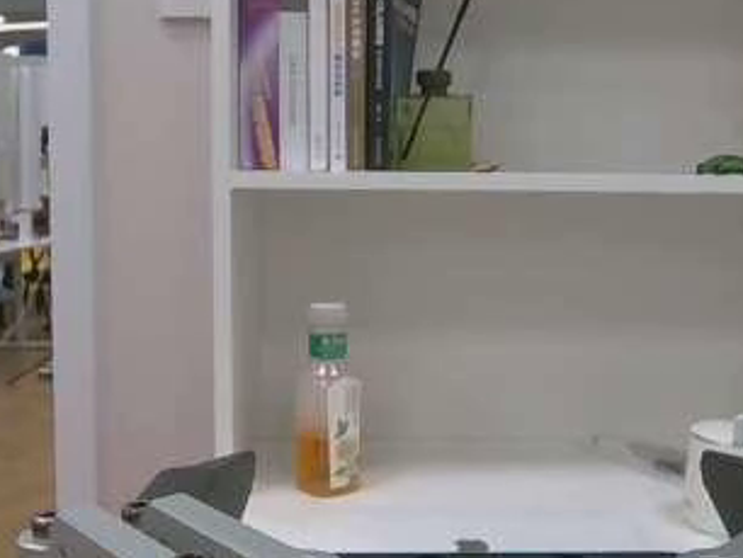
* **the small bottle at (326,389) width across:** 64 mm
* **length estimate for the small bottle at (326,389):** 202 mm
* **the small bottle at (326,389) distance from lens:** 998 mm
